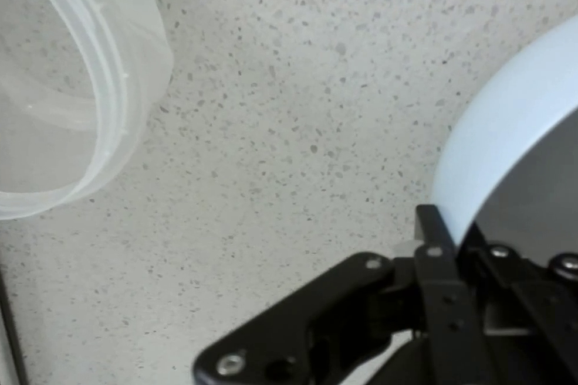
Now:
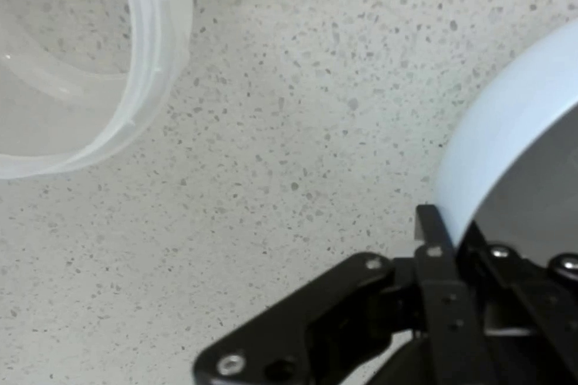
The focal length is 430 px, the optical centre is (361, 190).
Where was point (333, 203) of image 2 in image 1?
[355, 154]
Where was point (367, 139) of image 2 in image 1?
[367, 80]
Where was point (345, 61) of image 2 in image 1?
[318, 7]
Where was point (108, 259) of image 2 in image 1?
[180, 259]
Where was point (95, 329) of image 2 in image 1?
[192, 321]
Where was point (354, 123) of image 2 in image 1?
[348, 69]
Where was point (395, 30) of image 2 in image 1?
out of view
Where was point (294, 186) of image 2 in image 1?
[313, 148]
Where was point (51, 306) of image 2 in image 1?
[151, 310]
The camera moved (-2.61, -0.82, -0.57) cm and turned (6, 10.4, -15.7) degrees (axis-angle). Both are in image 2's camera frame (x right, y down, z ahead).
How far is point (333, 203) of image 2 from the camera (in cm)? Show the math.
Same point in image 1: (355, 154)
Lens distortion: small
Corrected for the turn = (355, 154) rotated by (-6, -10.4, 15.7) degrees = (281, 187)
Shift in x = 281 − 333 = -52 px
Pixels from centre = 281 − 361 = -80 px
Depth = (focal length × move right − pixels from centre × move ahead) ÷ shift = (430 × (-2.61) − (-80) × (-0.57)) ÷ (-52) = (-1122.3 − 45.6) ÷ (-52) = -1167.9 ÷ (-52) = 22.5 cm
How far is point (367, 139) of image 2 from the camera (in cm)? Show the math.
Same point in image 1: (367, 80)
Lens distortion: small
Corrected for the turn = (367, 80) rotated by (-6, -10.4, 15.7) degrees = (313, 121)
Shift in x = 313 − 367 = -54 px
Pixels from centre = 313 − 361 = -48 px
Depth = (focal length × move right − pixels from centre × move ahead) ÷ shift = (430 × (-2.61) − (-48) × (-0.57)) ÷ (-54) = (-1122.3 − 27.36) ÷ (-54) = -1149.66 ÷ (-54) = 21.3 cm
